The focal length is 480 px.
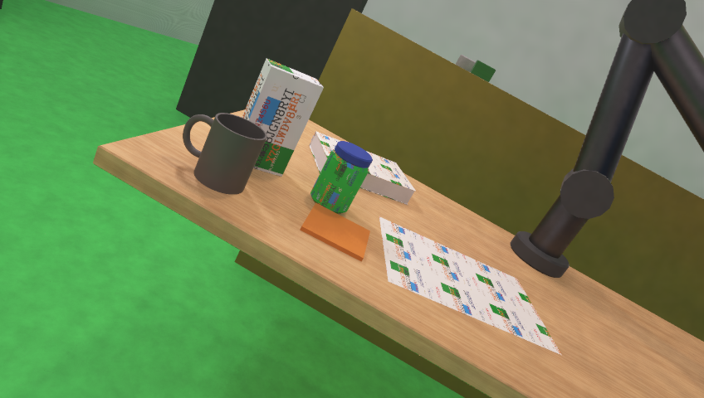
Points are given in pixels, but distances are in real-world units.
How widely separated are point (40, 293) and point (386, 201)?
968mm

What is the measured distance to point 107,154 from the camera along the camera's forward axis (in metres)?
0.63

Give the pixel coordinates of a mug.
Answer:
[226,152]

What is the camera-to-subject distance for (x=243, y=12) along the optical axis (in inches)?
99.93

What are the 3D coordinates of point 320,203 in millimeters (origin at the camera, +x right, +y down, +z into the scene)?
(-50, 7, 775)

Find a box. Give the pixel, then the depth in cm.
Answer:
[281,112], 75.5 cm

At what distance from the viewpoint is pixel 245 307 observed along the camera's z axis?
1.59 meters

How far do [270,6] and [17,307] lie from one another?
1860mm

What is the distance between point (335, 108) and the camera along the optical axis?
1532 mm

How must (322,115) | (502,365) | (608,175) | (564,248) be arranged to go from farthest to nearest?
(322,115), (564,248), (608,175), (502,365)

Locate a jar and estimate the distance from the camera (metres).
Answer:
(341, 177), 0.754 metres

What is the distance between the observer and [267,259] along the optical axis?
2.030 ft

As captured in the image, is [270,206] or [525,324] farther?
[525,324]

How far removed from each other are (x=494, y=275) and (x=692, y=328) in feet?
3.33

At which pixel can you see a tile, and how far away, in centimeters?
(336, 231), 71.8 centimeters

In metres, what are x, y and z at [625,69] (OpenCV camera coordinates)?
(0.518, -0.246, 0.915)

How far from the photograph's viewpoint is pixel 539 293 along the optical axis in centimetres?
90.6

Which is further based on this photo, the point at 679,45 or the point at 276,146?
the point at 679,45

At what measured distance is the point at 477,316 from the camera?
70.9cm

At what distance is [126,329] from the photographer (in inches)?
50.87

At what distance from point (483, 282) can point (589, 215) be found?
30.5 cm
